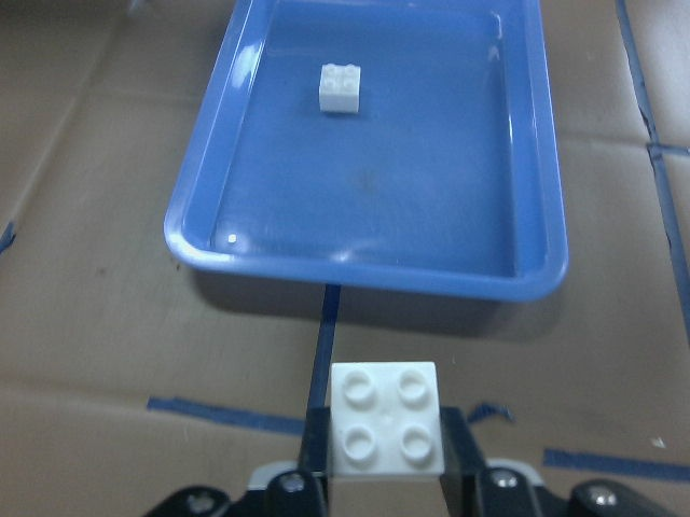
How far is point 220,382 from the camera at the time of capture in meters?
0.31

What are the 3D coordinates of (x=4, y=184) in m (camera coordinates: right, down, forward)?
(-0.263, -0.057, 0.384)

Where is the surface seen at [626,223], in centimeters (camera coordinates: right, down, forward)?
(20.5, -2.6, 36.7)

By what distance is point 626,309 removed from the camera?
13.11 inches

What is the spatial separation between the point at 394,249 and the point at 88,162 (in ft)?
0.82

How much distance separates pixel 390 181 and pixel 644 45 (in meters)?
0.29

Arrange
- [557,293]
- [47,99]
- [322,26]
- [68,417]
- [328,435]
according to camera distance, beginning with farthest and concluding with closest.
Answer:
[322,26]
[47,99]
[557,293]
[68,417]
[328,435]

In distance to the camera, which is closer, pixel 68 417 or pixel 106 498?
pixel 106 498

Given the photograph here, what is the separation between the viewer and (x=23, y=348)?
0.32 meters

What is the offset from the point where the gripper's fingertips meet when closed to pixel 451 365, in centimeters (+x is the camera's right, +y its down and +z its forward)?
(5.3, 0.9, 15.4)

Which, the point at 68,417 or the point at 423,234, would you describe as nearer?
the point at 68,417

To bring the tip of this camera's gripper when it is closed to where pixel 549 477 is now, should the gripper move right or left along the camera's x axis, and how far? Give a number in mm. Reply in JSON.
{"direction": "right", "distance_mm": 103}

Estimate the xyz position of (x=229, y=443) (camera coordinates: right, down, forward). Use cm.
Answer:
(-6.9, 10.8, 29.3)

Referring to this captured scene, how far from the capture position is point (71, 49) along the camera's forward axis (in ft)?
1.50

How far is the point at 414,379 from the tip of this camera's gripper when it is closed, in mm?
24

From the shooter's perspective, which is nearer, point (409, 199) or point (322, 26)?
point (409, 199)

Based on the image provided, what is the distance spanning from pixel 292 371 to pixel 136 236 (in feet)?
0.50

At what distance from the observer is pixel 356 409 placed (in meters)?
0.15

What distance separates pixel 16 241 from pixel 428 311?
0.30 meters

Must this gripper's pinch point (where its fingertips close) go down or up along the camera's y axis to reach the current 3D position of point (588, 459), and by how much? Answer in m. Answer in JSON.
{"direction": "down", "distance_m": 0.058}

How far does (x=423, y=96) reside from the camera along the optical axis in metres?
0.43

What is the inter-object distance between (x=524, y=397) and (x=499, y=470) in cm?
20.4

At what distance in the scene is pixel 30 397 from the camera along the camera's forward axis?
305 mm

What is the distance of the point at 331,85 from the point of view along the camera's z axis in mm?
402

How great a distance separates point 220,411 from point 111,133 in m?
0.25

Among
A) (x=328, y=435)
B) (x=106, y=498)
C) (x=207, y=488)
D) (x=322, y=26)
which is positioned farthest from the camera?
(x=322, y=26)

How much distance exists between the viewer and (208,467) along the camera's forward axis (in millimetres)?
286
